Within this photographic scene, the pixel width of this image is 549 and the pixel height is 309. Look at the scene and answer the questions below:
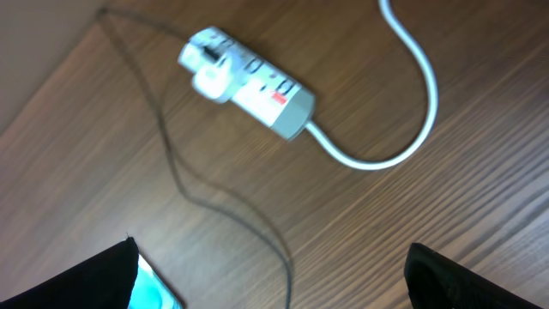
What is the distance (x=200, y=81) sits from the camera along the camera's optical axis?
1.192 ft

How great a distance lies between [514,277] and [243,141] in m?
0.368

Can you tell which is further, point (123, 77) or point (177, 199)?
point (123, 77)

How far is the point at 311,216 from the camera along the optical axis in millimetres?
373

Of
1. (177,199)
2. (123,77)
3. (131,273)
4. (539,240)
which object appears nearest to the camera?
(131,273)

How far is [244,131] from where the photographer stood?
404 millimetres

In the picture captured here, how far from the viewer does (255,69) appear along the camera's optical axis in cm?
37.9

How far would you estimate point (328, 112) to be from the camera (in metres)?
0.376

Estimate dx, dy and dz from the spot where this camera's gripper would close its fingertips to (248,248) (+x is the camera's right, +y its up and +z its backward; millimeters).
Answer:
(-33, -99, -297)

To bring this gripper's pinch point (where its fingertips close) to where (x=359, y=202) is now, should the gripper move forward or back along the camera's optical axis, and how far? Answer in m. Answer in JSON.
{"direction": "forward", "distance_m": 0.266}

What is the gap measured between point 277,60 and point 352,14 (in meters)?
0.118

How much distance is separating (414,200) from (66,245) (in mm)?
551

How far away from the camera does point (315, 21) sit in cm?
38.8

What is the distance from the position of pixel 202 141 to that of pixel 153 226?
154 mm

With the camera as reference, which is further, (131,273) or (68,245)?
(68,245)

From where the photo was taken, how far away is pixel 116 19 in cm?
47.2

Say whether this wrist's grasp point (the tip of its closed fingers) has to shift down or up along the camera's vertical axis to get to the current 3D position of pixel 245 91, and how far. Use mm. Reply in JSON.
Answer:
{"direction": "up", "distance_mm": 119}

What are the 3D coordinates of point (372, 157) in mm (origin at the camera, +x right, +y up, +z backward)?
(130, -5, -359)

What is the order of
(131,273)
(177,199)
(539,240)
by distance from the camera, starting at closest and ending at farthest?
(131,273)
(539,240)
(177,199)

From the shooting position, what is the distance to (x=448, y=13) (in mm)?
348

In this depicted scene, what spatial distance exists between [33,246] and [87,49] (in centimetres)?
36.0

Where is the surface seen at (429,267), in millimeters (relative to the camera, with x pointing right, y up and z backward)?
(46, -33, -81)

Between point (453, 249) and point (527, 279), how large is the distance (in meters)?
0.079

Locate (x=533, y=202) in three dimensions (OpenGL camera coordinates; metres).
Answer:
(0.300, -0.056, -0.317)

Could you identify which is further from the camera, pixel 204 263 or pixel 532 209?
pixel 204 263

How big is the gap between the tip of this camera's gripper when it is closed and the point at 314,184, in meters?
0.286

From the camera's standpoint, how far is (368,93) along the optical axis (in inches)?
14.36
